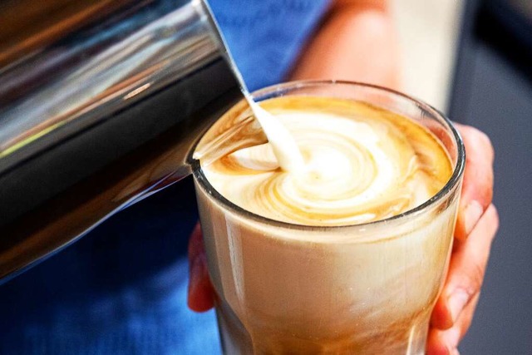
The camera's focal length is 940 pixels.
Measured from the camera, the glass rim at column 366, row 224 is 27.2 cm away.
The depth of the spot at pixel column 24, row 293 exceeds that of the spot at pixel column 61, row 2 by 14.9 cm.
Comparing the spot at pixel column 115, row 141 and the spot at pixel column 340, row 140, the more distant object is the spot at pixel column 340, row 140.
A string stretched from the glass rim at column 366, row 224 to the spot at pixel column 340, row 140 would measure 6.2 cm.
